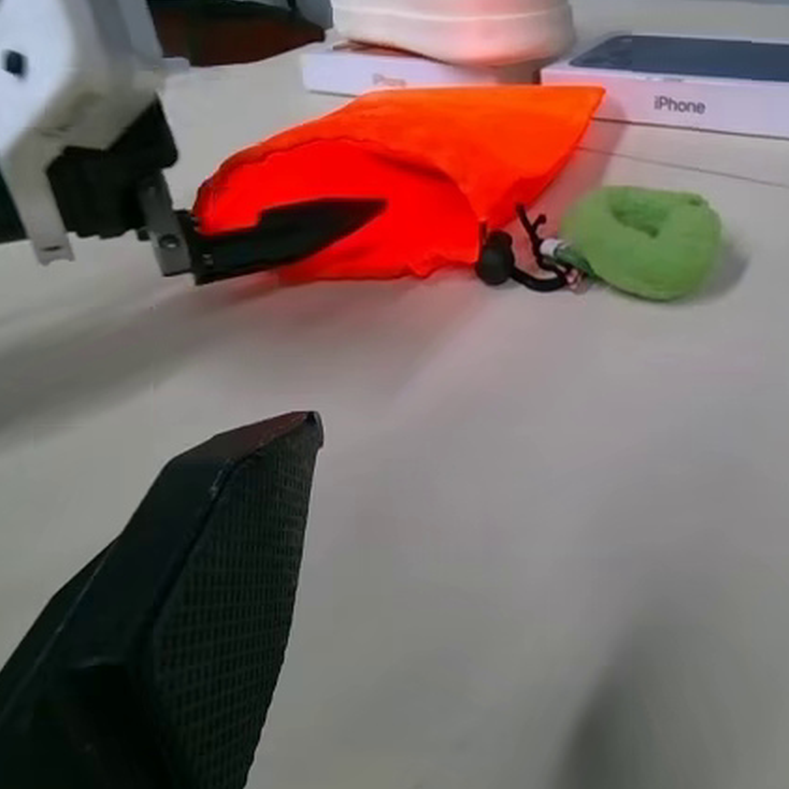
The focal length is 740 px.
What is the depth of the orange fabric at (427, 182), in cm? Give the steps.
Real size ≈ 13.9 cm
Edge pixels: (200, 191), (555, 177)
Apparent size = √((555 − 200)² + (191 − 177)²) = 355 px
Distance = focal length × real size / apparent size = 740 × 13.9 / 355 = 29.0 cm
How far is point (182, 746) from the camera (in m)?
0.061
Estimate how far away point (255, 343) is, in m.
0.256
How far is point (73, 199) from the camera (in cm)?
21.6
